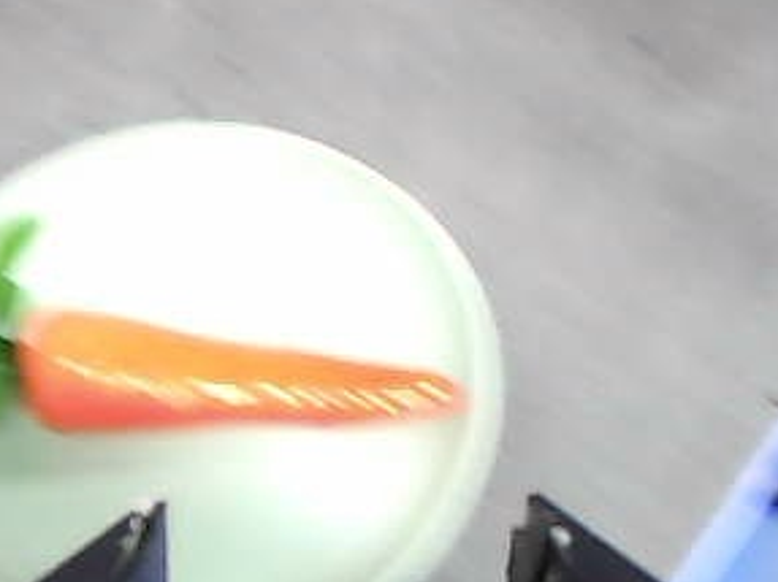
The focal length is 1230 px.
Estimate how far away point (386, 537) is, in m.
0.397
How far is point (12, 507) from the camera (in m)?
0.405
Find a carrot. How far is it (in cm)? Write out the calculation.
Position in the image: (96, 372)
Edges: (20, 370), (429, 370)
Span in the image = 429 - 20 = 409 px
Physical span: about 13.7 cm
Distance from the camera = focal length * physical span / span in the image = 1230 * 13.7 / 409 = 41.2 cm
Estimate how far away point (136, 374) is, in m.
0.404
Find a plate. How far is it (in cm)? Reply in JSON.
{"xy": [210, 228], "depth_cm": 45.4}
